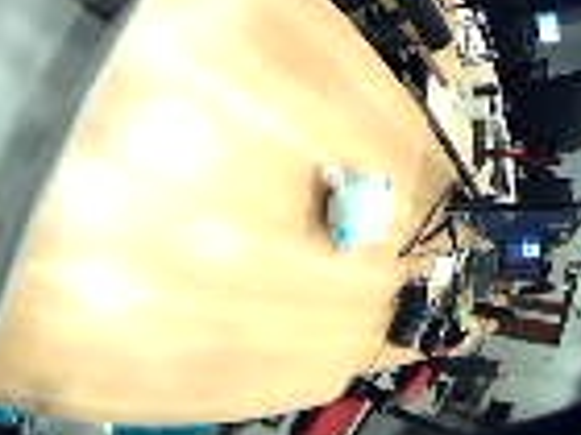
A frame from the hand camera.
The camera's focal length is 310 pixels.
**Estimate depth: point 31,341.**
281 millimeters

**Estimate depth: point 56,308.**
292 millimeters

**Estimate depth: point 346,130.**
556 millimeters

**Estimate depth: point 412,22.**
542 millimeters

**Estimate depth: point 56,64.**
214 millimeters

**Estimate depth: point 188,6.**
296 millimeters

